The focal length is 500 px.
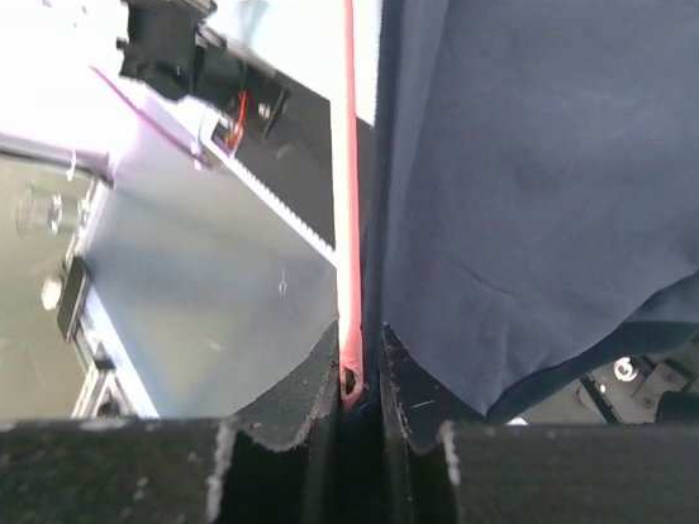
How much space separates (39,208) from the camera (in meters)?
0.859

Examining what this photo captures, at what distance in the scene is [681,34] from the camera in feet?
0.836

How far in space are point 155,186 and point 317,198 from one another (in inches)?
14.05

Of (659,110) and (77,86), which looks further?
(77,86)

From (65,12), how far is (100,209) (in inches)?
18.47

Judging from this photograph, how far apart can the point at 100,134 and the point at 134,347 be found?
37.4cm

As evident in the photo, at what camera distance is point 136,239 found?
76.9cm

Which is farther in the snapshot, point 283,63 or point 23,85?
point 23,85

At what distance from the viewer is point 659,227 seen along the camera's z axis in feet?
0.843

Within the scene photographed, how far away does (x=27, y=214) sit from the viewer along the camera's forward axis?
85.3cm

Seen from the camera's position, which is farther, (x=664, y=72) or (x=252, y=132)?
(x=252, y=132)

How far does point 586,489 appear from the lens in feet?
0.099

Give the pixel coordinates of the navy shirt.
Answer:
(564,147)

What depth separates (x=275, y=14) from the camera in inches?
23.03

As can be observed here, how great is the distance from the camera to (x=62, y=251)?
0.945 metres

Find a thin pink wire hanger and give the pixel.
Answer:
[350,147]

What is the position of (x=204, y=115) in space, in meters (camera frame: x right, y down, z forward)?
(-0.192, -0.194, 0.663)

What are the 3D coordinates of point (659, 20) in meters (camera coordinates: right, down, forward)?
(0.166, -0.129, 0.258)

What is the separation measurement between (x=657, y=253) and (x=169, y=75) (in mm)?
473
